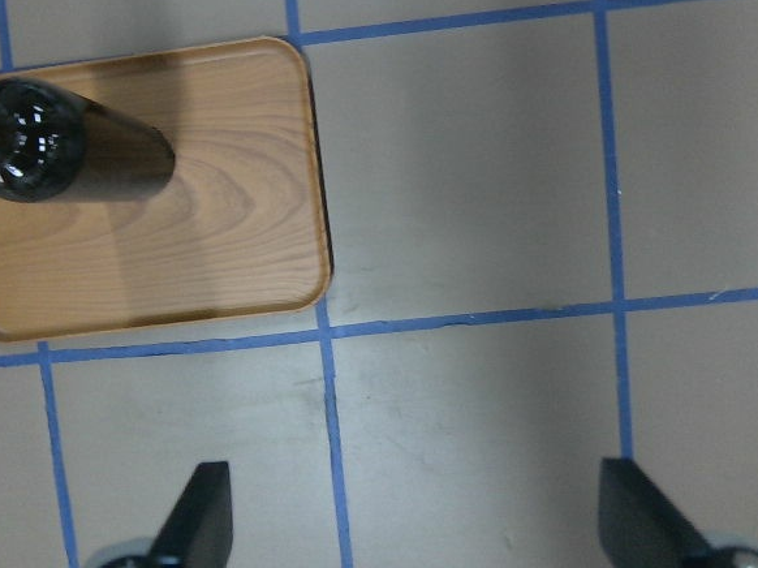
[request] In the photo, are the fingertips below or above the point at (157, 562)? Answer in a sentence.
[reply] In the photo, the fingertips are above the point at (157, 562).
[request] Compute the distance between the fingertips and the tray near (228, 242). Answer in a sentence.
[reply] Distance from the claw tips to the tray is estimated at 0.369 m.
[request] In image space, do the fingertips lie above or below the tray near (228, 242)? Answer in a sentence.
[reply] In the picture, the fingertips are below the tray near (228, 242).
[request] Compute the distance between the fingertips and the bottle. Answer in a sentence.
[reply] Distance from the claw tips to the bottle is estimated at 0.275 m.
